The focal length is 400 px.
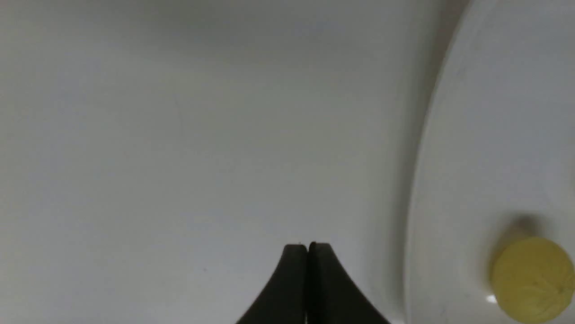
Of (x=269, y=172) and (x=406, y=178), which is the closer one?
(x=269, y=172)

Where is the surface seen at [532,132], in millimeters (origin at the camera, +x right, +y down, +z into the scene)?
(156, -22, 261)

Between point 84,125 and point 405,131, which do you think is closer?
point 84,125

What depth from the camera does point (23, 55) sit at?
16.5cm

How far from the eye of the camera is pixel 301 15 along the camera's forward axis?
0.20 meters

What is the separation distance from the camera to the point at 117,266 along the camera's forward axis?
19.9cm

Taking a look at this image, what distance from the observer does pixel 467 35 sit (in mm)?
226

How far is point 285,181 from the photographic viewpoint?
0.22m

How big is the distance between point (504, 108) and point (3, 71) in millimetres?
261

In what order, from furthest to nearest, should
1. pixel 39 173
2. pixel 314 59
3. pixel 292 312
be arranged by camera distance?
1. pixel 314 59
2. pixel 39 173
3. pixel 292 312

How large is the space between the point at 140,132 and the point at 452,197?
0.606 feet

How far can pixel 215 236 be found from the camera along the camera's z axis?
21.2 cm

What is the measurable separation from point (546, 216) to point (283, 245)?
19.2 cm

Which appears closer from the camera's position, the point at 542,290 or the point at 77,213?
the point at 77,213

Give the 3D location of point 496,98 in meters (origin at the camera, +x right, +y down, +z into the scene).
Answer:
(0.124, -0.041, 0.245)

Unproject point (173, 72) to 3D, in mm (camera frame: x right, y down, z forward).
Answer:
(-53, -43, 186)

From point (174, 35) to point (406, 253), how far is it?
0.18 metres

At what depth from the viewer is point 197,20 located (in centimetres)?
18.4

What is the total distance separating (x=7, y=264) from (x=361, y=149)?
0.595 feet

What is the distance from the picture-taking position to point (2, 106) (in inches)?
6.58

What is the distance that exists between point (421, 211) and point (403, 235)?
0.060ft

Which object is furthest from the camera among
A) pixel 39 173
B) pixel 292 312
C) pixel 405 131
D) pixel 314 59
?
pixel 405 131

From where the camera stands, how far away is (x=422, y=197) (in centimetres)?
24.4
